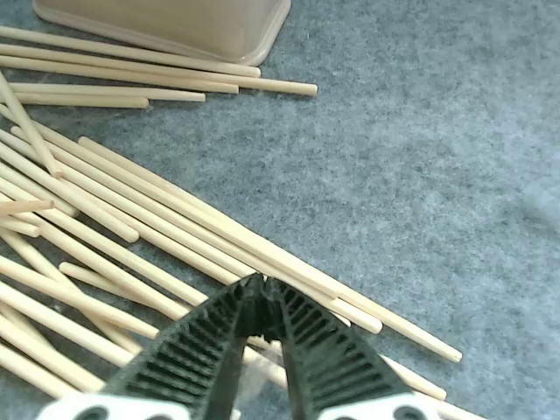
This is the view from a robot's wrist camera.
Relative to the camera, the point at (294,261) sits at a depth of 6.4 in.
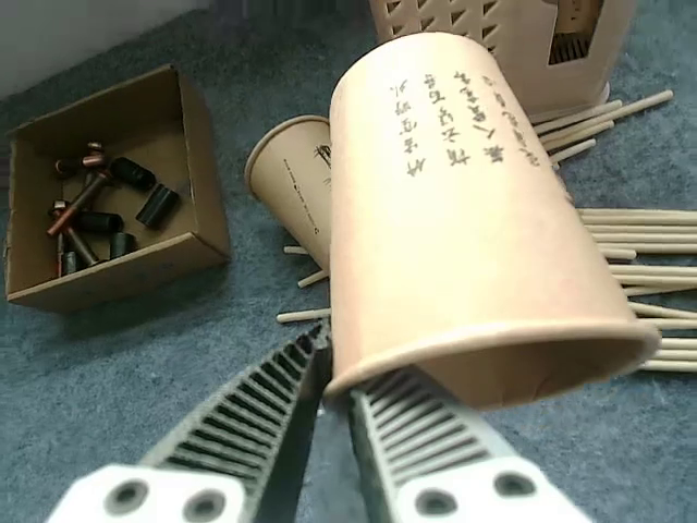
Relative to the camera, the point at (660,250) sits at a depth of 11.6 in.
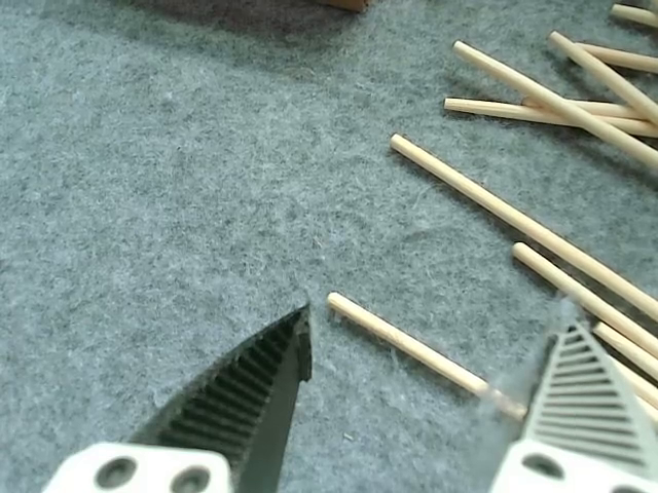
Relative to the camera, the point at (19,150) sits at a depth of 8.6 in.
